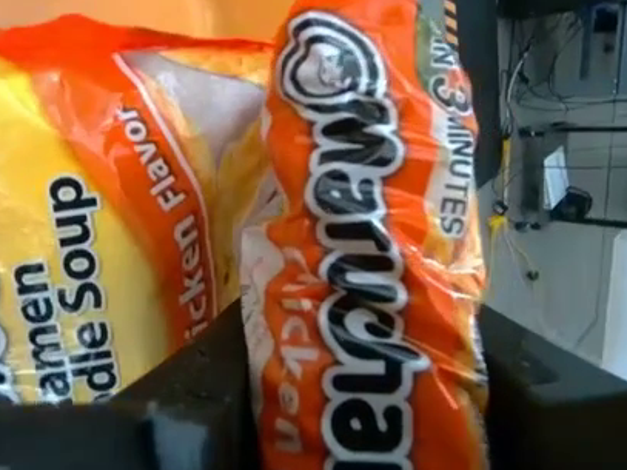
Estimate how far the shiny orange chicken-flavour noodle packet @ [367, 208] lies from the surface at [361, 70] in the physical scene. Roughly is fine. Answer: 20mm
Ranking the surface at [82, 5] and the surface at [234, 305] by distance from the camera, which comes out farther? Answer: the surface at [82, 5]
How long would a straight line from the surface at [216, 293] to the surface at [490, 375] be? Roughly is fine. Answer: 74mm
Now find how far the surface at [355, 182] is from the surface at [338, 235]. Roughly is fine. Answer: 8mm
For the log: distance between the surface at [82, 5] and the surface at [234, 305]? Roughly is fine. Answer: 128mm
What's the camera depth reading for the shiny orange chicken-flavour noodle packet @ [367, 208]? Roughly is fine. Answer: 68mm
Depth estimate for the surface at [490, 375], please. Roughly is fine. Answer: 67mm
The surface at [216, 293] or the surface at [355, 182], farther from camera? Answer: the surface at [216, 293]
